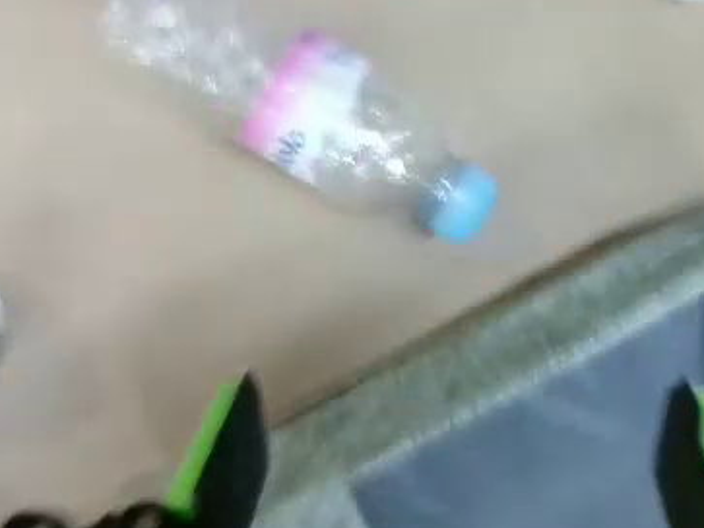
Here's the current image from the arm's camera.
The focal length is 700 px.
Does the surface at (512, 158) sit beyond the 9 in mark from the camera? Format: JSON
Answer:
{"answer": true}
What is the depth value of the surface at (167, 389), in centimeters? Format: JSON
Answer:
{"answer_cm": 31.4}
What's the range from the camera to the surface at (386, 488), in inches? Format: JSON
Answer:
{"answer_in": 13.3}
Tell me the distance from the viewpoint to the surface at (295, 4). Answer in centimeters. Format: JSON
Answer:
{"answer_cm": 32.6}
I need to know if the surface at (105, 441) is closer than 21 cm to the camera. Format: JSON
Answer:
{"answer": false}
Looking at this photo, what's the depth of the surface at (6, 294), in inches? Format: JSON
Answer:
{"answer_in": 11.6}
